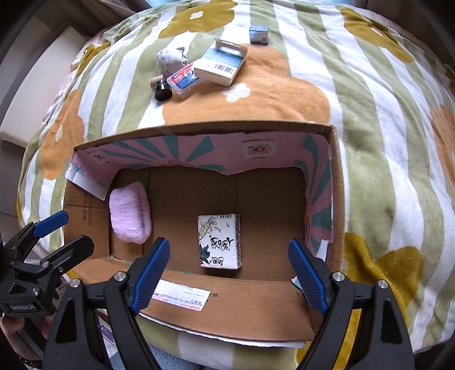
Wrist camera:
**Question:** x, y, z in cm of the black jar relative to the camera (x right, y down, z forward)?
**Answer:** [-12.2, -19.2, 27.2]

**Question:** With the camera at the origin and axes x right, y down, z forward, what are the coordinates of the white printed packet in cm?
**Answer:** [-0.9, 5.3, 19.0]

**Question:** Provide the 3D position vector of the patterned pouch in the camera's frame, axes x right, y down, z forward, in cm.
**Answer:** [-11.4, -26.7, 25.6]

